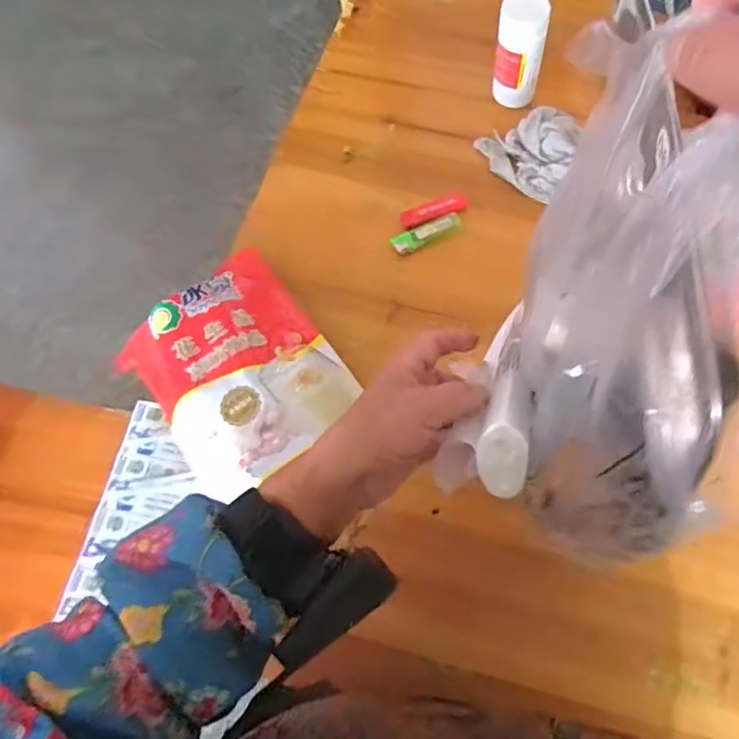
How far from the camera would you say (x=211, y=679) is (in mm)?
308

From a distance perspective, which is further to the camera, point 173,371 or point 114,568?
point 173,371

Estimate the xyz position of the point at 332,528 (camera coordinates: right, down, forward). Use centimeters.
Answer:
(-1.9, 8.7, 34.2)

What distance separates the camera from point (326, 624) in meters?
0.343

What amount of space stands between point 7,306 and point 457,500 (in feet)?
4.209

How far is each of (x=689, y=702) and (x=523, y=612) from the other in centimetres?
14.2

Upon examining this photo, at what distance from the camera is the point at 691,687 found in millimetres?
475

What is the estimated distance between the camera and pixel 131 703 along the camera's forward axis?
0.298m

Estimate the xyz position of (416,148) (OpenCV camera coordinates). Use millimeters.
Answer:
(56, -261, 686)

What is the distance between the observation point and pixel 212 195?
5.409 feet

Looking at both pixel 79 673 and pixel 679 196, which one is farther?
pixel 79 673

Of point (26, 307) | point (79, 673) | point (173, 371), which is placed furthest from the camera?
point (26, 307)

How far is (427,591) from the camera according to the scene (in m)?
0.543

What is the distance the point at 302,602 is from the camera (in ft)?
1.104

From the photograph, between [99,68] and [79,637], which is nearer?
[79,637]

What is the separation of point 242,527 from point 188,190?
1.500 metres

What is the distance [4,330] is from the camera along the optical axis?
1413 millimetres

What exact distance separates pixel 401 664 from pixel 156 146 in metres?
1.561

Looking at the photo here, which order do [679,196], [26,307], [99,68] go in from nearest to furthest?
[679,196] → [26,307] → [99,68]

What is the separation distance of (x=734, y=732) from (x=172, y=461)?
0.509 m

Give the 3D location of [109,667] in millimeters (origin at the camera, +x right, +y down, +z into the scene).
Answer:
(-118, 136, 299)

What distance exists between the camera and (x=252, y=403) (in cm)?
51.7
